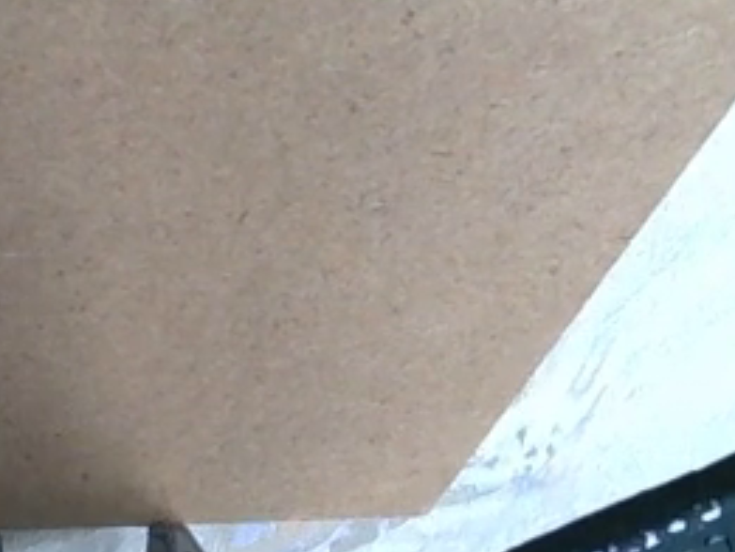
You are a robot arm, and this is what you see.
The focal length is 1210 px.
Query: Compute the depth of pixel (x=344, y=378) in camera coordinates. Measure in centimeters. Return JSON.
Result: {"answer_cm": 15.1}
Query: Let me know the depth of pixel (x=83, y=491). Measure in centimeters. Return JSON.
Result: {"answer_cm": 14.7}
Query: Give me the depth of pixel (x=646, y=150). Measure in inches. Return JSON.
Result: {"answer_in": 5.4}
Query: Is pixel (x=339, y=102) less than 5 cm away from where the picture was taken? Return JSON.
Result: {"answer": false}
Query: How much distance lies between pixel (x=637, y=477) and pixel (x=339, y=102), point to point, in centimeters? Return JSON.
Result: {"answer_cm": 11.9}
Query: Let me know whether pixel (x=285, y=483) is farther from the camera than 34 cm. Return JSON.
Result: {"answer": false}
